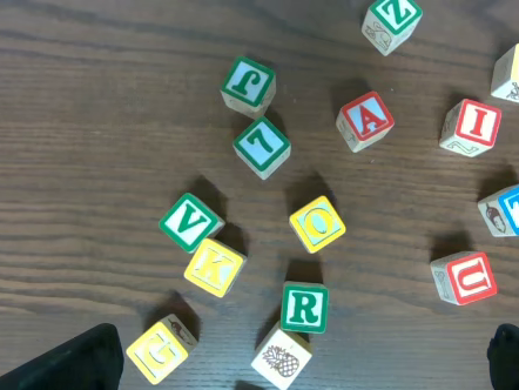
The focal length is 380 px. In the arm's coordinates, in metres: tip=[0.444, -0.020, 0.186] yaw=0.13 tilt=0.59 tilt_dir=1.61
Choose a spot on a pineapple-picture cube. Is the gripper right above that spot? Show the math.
Pineapple-picture cube: at (284, 351)
Where the gripper would land: (284, 293)
Gap right in the image: about 0.000 m
Gap up in the image: about -0.037 m
Image right, in the arm's axes = (cos(yaw), sin(yaw)) = (cos(0.13), sin(0.13)) = (0.992, 0.130)
Image up, in the arm's axes = (-sin(yaw), cos(yaw)) = (-0.130, 0.992)
Move = gap right * image right + gap up * image up = 0.000 * (0.992, 0.130) + (-0.037) * (-0.130, 0.992) = (0.005, -0.037) m
Target = tip + move = (0.444, -0.020) + (0.005, -0.037) = (0.449, -0.057) m
Distance to move = sqrt(0.005^2 + (-0.037)^2) = 0.037 m
Lined up (within 0.02 m)? 0.037 >= 0.02, so no
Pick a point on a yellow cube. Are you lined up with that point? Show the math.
Yellow cube: at (316, 222)
Where the gripper would land: (284, 293)
Gap right in the image: about 0.020 m
Gap up in the image: about 0.048 m
Image right, in the arm's axes = (cos(yaw), sin(yaw)) = (cos(0.13), sin(0.13)) = (0.992, 0.130)
Image up, in the arm's axes = (-sin(yaw), cos(yaw)) = (-0.130, 0.992)
Move = gap right * image right + gap up * image up = 0.020 * (0.992, 0.130) + 0.048 * (-0.130, 0.992) = (0.014, 0.050) m
Target = tip + move = (0.444, -0.020) + (0.014, 0.050) = (0.458, 0.030) m
Distance to move = sqrt(0.014^2 + 0.050^2) = 0.052 m
Lined up (within 0.02 m)? 0.052 >= 0.02, so no
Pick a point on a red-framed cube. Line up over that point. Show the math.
Red-framed cube: at (365, 122)
Where the gripper would land: (284, 293)
Gap right in the image: about 0.055 m
Gap up in the image: about 0.118 m
Image right, in the arm's axes = (cos(yaw), sin(yaw)) = (cos(0.13), sin(0.13)) = (0.992, 0.130)
Image up, in the arm's axes = (-sin(yaw), cos(yaw)) = (-0.130, 0.992)
Move = gap right * image right + gap up * image up = 0.055 * (0.992, 0.130) + 0.118 * (-0.130, 0.992) = (0.039, 0.124) m
Target = tip + move = (0.444, -0.020) + (0.039, 0.124) = (0.483, 0.104) m
Distance to move = sqrt(0.039^2 + 0.124^2) = 0.130 m
Lined up before moving (within 0.02 m)? 0.130 >= 0.02, so no
